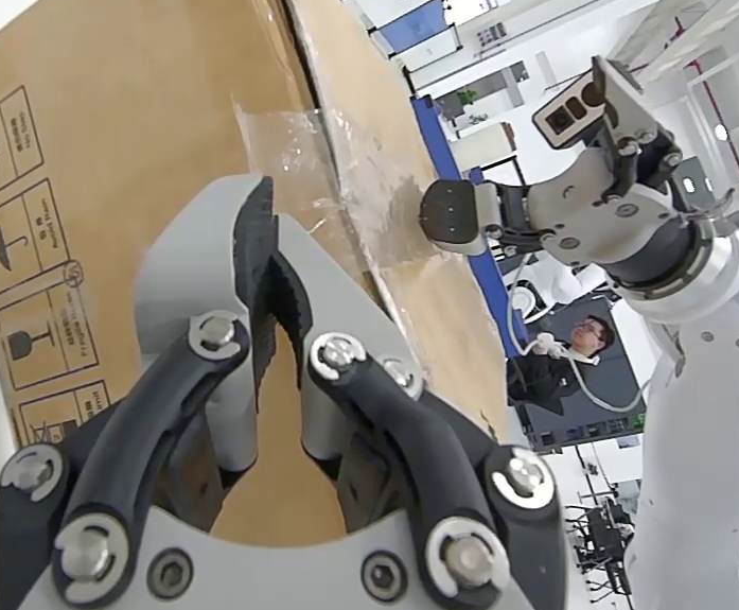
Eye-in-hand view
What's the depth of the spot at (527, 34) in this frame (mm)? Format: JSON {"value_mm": 5707}
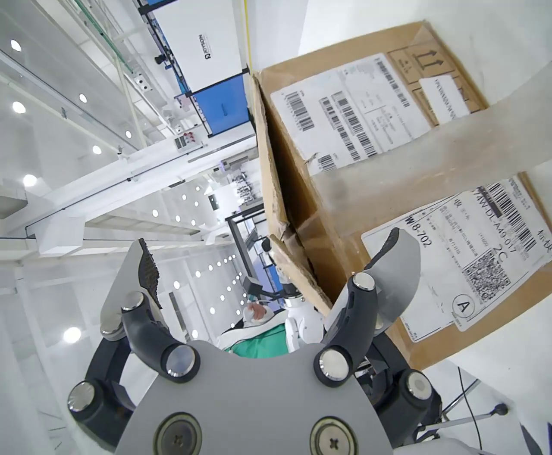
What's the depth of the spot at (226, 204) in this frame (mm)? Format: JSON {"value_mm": 6492}
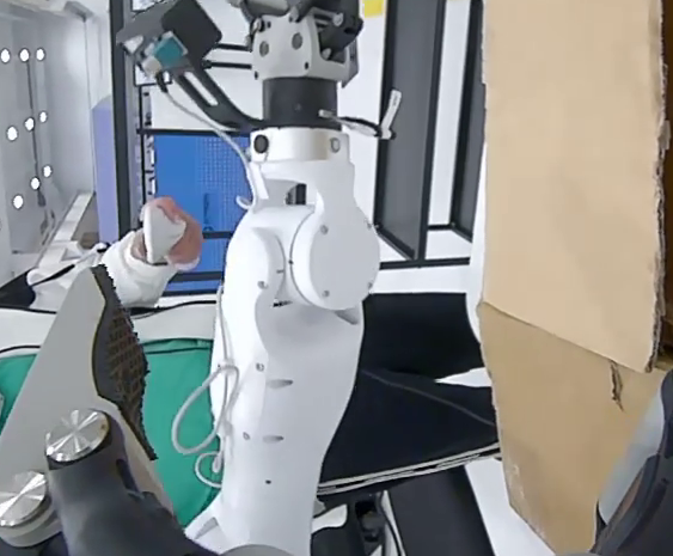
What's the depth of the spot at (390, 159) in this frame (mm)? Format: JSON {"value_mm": 1781}
